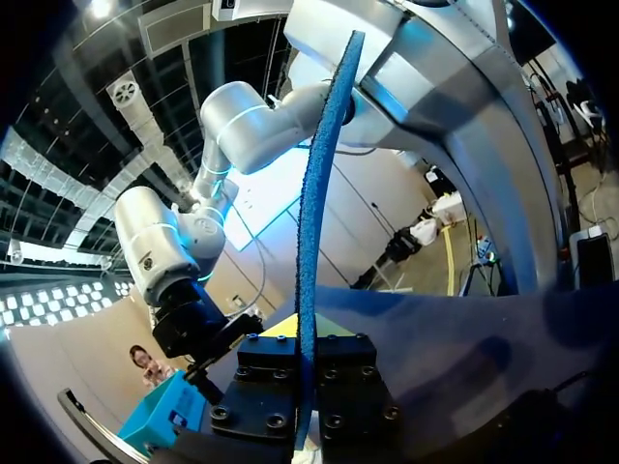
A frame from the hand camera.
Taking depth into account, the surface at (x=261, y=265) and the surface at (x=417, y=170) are 2352 mm apart.
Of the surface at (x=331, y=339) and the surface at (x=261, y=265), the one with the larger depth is the surface at (x=261, y=265).
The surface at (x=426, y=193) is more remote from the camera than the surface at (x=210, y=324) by 2321 mm.
